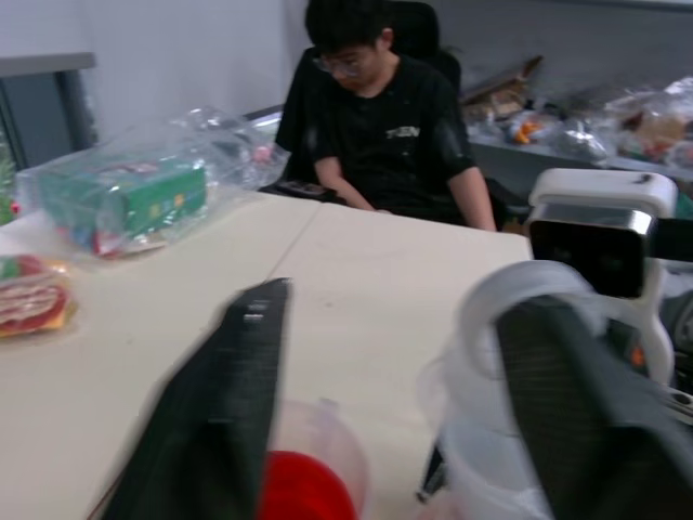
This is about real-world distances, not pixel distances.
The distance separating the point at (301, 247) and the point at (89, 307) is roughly 268 millimeters.
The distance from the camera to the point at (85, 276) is 485 millimeters.
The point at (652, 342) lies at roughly 182 millimeters from the camera.
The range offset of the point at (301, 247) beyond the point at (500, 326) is 507 millimeters.
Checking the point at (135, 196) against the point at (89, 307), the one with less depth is the point at (89, 307).
